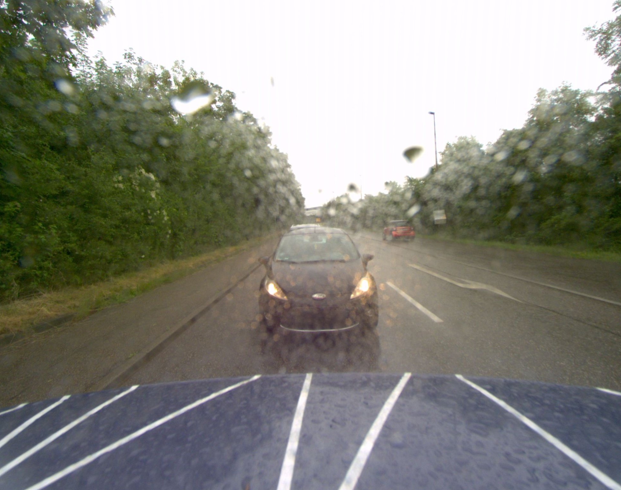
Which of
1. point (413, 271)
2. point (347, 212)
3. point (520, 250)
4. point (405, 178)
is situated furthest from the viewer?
point (347, 212)

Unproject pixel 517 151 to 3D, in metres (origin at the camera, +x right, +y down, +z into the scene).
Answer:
(11.61, -5.27, 16.04)

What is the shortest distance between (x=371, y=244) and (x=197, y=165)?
11916 millimetres

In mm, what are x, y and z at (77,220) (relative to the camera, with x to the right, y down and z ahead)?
(-5589, -592, 6949)

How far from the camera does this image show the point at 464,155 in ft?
64.0

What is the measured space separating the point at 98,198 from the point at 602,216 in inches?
689

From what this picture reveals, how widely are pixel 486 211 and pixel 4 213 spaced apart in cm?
2401

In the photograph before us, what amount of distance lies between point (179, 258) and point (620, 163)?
57.6 ft

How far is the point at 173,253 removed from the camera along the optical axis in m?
11.1

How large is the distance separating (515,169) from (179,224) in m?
17.2

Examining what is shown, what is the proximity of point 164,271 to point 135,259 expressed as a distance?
120cm

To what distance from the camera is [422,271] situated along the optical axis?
367 inches

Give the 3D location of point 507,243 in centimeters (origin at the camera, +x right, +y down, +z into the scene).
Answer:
(962, -9, 1422)

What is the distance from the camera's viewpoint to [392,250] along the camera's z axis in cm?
1569

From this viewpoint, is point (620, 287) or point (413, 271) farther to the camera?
point (413, 271)

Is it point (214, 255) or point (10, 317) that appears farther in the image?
point (214, 255)

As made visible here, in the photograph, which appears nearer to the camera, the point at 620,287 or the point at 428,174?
the point at 620,287

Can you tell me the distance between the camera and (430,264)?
10534 millimetres

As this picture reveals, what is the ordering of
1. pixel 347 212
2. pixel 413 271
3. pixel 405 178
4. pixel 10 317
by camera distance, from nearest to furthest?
pixel 10 317, pixel 413 271, pixel 405 178, pixel 347 212

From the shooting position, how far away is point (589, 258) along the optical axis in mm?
10272

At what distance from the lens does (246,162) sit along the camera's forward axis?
20982mm

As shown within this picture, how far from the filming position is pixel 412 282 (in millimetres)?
7831

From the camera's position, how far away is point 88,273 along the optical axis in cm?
706
